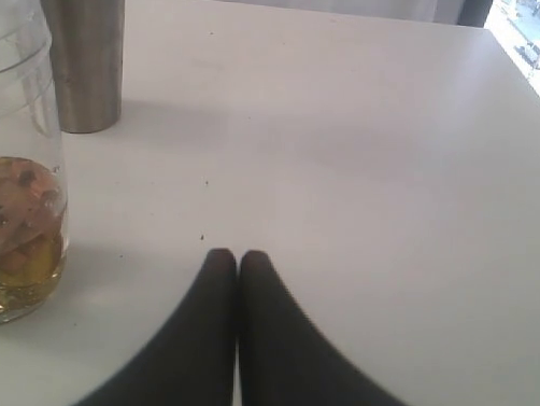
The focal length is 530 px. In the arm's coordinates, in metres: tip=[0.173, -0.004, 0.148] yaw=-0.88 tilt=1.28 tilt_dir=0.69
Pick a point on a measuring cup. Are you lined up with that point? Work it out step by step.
Measuring cup: pixel (87, 56)
Spot straight below the gripper: below the picture
Error right in the picture ≈ -0.105 m
Error up in the picture ≈ 0.288 m
Picture right, in the arm's axes = (cos(yaw), sin(yaw)) = (cos(-0.88), sin(-0.88)) = (0.637, -0.771)
Picture up, in the arm's axes = (-sin(yaw), cos(yaw)) = (0.771, 0.637)
Move = error right × picture right + error up × picture up = -0.105 × (0.637, -0.771) + 0.288 × (0.771, 0.637) = (0.155, 0.264) m
New position = tip + move = (0.173, -0.004) + (0.155, 0.264) = (0.328, 0.260) m
Length of the move = √(0.155² + 0.264²) = 0.306 m
Lined up (within 0.02 m)? 0.306 ≥ 0.02, so no
